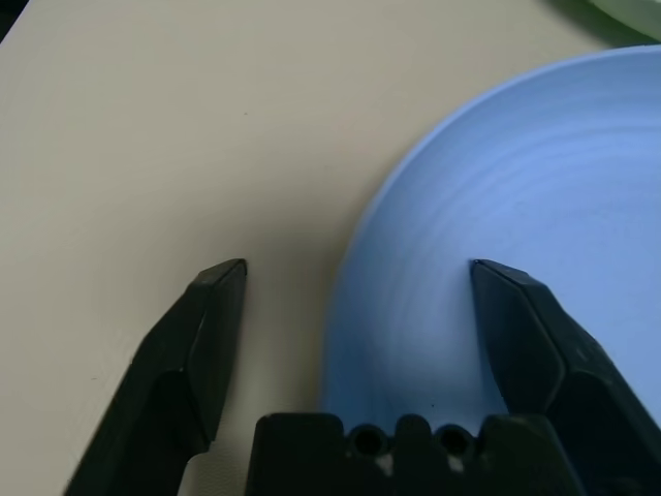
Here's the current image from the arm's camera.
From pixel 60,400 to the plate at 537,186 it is 0.16m.
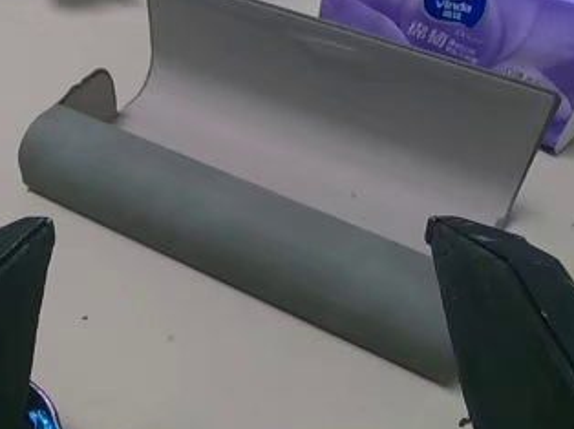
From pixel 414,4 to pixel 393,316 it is 0.15m.
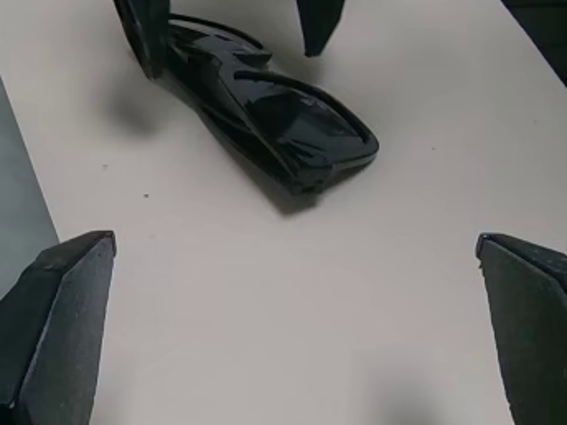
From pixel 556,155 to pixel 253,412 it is 0.14m.
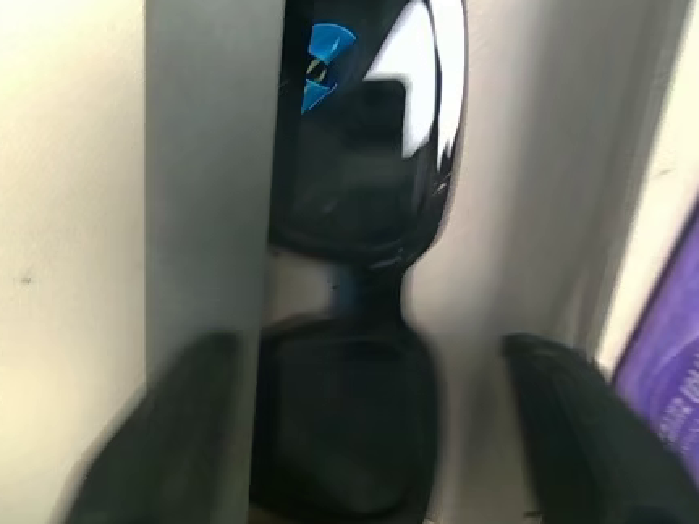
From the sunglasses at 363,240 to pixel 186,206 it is 0.04m.
